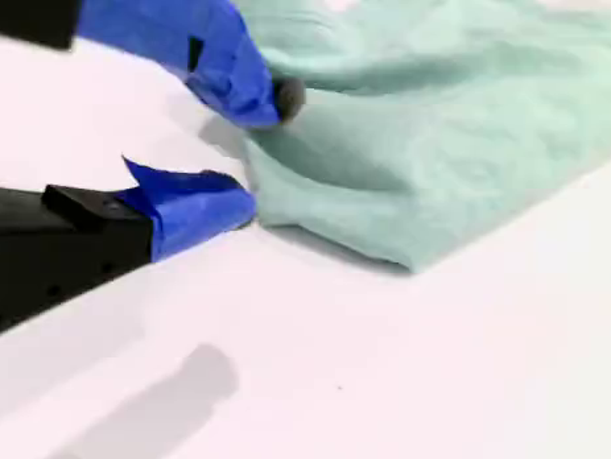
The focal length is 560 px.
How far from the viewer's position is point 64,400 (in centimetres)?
13.6

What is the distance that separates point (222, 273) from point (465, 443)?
0.08 meters

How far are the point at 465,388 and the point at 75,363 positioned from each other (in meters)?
0.10

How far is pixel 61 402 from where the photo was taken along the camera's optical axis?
0.14m

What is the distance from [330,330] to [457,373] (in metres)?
0.03

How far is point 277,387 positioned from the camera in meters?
0.14

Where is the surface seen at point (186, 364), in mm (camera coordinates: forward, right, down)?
(142, -30, 37)

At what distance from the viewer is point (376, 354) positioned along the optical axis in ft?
0.47

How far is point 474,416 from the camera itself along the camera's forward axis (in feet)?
0.43

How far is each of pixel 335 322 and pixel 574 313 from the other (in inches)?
2.41

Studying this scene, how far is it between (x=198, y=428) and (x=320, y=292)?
0.05m

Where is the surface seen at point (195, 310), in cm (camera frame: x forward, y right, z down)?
(15.5, -3.0, 2.4)

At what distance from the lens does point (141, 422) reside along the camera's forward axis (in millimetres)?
131

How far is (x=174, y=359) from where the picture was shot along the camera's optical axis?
14.4 centimetres

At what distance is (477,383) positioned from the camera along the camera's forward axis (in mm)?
136

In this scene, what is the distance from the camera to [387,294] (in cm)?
15.7

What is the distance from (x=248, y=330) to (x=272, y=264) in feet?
0.09

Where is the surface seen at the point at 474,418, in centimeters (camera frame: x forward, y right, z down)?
(12.9, 3.8, 4.6)
